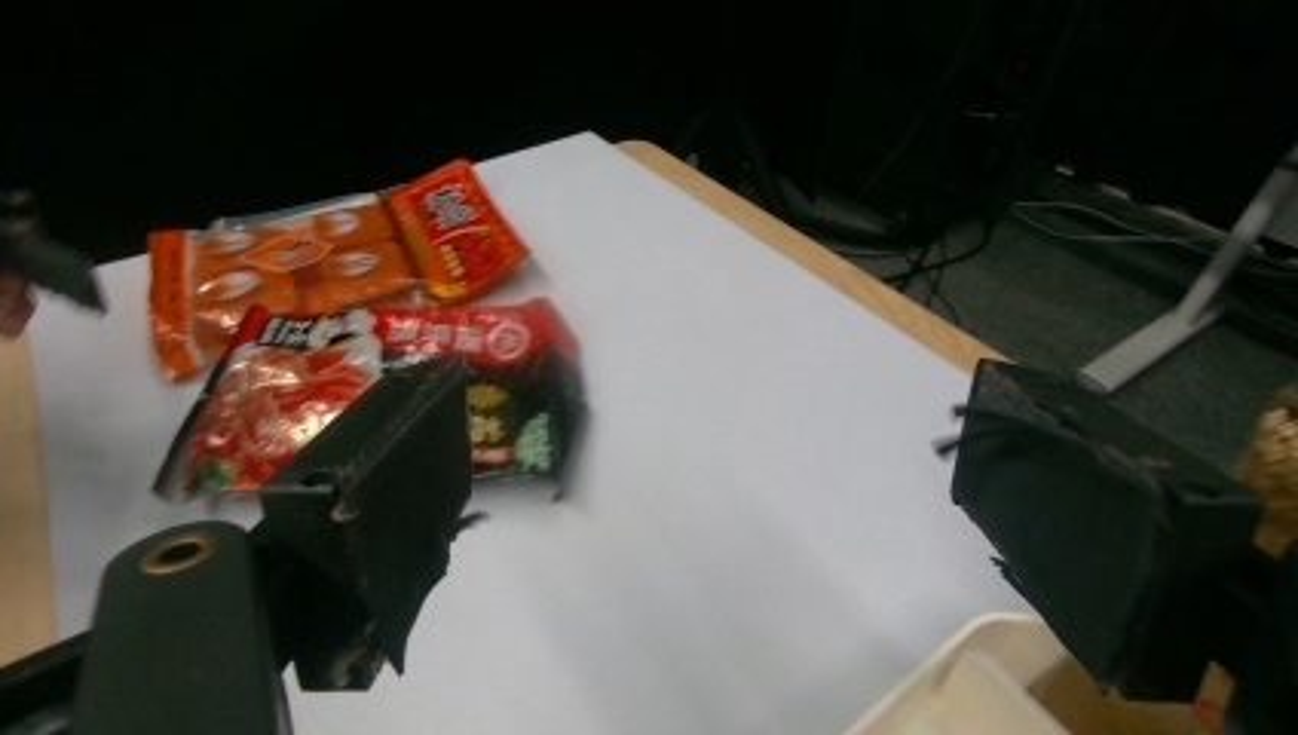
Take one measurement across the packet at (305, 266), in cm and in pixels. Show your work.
Physical size: about 25.8 cm
Edge pixels: (150, 310), (501, 212)
Apparent size = sqrt((501 - 150)^2 + (310 - 212)^2) = 364 px
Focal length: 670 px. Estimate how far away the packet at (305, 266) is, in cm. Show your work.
Distance from the camera = focal length * physical size / apparent size = 670 * 25.8 / 364 = 47.5 cm
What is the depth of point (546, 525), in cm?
35.0
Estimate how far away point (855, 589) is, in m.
0.325
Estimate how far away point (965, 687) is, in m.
0.250
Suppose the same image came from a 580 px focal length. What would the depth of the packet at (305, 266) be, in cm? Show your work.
Distance from the camera = focal length * physical size / apparent size = 580 * 25.8 / 364 = 41.1 cm
